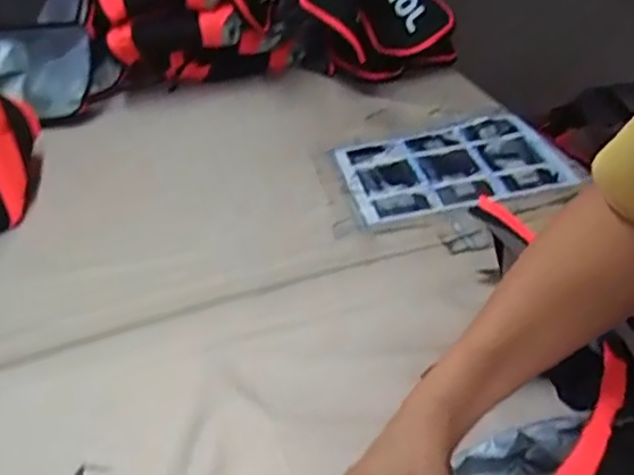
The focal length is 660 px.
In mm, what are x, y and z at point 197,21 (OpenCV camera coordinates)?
(-211, -380, 1157)

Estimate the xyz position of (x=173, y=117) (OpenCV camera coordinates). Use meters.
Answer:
(-0.251, -0.209, 1.150)

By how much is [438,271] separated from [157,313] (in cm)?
32.1

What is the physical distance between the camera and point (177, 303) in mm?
745

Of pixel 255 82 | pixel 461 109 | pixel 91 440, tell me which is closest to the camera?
pixel 91 440

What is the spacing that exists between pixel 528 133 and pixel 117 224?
60.6 centimetres

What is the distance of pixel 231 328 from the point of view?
702mm

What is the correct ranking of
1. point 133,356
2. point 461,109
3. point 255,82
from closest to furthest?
point 133,356
point 461,109
point 255,82

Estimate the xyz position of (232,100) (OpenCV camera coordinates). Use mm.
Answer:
(-152, -246, 1182)

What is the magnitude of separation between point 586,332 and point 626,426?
0.222ft

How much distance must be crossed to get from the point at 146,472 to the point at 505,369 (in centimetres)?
33.0

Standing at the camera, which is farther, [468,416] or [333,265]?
[333,265]

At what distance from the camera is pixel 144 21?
45.46 inches

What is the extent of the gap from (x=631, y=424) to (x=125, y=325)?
1.654 ft

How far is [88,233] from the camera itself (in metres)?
0.882

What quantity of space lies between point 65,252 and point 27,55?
461mm

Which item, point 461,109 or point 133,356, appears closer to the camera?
point 133,356

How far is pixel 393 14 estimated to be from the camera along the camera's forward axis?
45.44 inches

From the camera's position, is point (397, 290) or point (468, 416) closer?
point (468, 416)

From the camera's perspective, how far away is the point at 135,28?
1156 mm

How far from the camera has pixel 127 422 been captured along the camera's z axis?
62.0 cm

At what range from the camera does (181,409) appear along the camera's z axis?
2.057 feet

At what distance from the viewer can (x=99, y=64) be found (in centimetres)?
120.2
